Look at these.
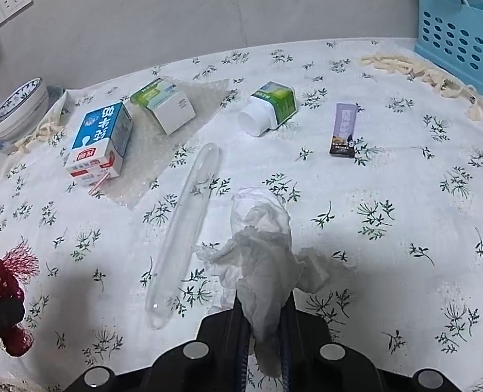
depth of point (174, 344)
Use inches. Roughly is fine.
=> Point (174, 344) has a depth from the camera of 10 inches.
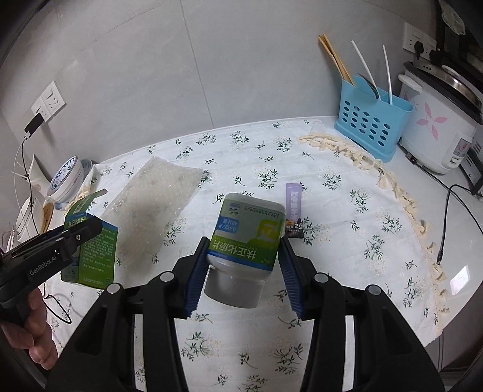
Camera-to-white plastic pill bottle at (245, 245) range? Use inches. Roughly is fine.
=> The white plastic pill bottle at (245, 245) appears at a camera distance of 4 inches.
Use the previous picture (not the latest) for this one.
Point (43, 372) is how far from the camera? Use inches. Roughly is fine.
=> The depth at point (43, 372) is 10 inches.
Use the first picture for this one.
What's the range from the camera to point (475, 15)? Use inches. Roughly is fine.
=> The range from the camera to point (475, 15) is 11 inches.
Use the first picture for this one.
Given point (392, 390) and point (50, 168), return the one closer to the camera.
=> The nearer to the camera, of point (392, 390) and point (50, 168), is point (392, 390).
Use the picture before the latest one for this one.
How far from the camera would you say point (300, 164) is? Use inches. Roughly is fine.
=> Point (300, 164) appears at a camera distance of 13 inches.
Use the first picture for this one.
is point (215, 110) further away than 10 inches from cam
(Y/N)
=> Y.
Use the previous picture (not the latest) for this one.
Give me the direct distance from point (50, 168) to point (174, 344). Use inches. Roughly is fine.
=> From point (50, 168) to point (174, 344) it is 15 inches.
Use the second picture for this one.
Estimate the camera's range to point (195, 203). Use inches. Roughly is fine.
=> Relative to the camera, point (195, 203) sits at a depth of 12 inches.
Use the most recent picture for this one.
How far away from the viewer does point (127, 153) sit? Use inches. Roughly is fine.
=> Point (127, 153) appears at a camera distance of 18 inches.
